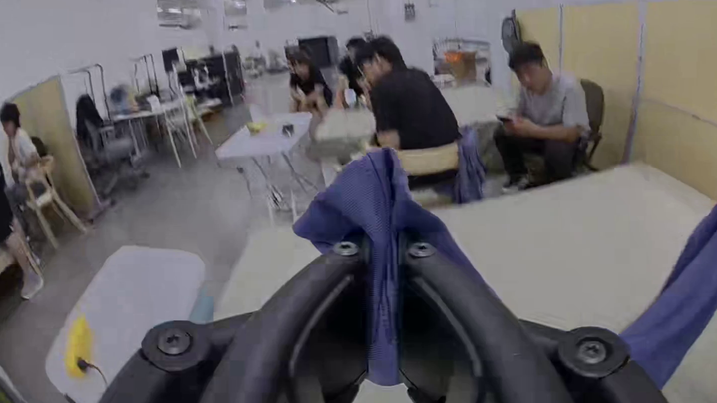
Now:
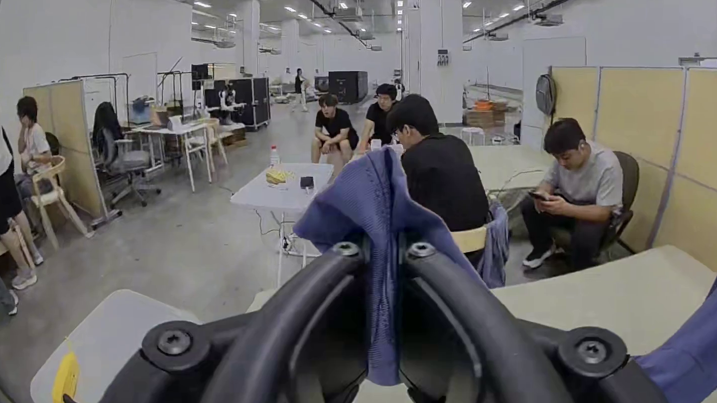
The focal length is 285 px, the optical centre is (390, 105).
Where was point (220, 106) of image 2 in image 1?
[195, 84]
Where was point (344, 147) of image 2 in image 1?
[320, 104]
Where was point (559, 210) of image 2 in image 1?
[528, 132]
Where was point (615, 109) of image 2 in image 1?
[578, 42]
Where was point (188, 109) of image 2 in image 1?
[164, 91]
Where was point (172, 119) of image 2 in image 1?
[150, 100]
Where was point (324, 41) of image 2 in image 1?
[290, 10]
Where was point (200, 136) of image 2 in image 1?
[179, 115]
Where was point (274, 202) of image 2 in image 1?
[257, 150]
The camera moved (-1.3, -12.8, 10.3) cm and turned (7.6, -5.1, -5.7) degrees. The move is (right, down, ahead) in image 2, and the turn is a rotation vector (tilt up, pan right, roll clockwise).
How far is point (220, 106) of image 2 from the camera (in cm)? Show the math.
In image 1: (195, 84)
Lens distortion: too large to triangulate
Depth ≈ 526.7 cm
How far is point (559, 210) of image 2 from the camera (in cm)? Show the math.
In image 1: (528, 132)
Lens distortion: too large to triangulate
Depth ≈ 119.2 cm
